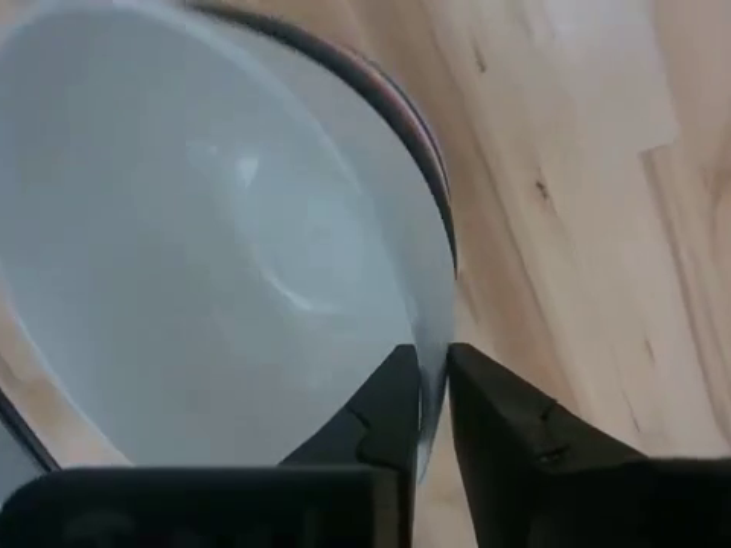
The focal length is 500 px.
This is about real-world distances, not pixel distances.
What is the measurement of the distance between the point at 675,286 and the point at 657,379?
6.1 cm

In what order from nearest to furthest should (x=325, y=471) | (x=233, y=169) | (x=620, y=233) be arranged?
1. (x=325, y=471)
2. (x=233, y=169)
3. (x=620, y=233)

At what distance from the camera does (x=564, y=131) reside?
0.259 metres

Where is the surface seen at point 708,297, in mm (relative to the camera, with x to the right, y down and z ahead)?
(197, 14, 275)

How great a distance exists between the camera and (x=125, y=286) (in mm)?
166

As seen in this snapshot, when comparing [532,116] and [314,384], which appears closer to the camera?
[314,384]

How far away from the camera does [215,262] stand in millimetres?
169

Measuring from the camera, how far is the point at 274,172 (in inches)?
6.13

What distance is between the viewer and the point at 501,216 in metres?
0.280

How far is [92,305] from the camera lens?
0.536 feet

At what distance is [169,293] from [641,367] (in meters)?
0.272

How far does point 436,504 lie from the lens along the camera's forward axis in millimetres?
356

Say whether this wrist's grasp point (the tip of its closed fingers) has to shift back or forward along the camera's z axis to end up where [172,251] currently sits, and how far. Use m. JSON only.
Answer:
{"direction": "forward", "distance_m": 0.057}

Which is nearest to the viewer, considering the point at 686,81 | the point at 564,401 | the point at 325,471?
the point at 325,471

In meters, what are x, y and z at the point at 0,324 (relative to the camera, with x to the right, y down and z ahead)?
(-0.264, 0.037, 0.365)

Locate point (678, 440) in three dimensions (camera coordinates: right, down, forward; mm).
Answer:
(201, 107, 308)

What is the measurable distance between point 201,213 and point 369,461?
12.4 centimetres

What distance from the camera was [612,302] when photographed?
285 millimetres

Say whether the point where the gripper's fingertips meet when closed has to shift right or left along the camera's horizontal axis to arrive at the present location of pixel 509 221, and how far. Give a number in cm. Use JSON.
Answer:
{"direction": "right", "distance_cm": 6.8}

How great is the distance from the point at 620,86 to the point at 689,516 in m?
0.263

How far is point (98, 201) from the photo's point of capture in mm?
154

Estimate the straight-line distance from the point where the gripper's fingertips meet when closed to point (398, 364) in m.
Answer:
0.018

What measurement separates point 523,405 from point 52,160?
142 millimetres

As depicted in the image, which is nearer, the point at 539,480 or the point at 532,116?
the point at 539,480

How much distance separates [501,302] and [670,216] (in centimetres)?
10.3

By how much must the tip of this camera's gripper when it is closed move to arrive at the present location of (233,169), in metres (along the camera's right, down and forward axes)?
(-0.056, -0.052, 0.049)

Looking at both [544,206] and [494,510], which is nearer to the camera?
[494,510]
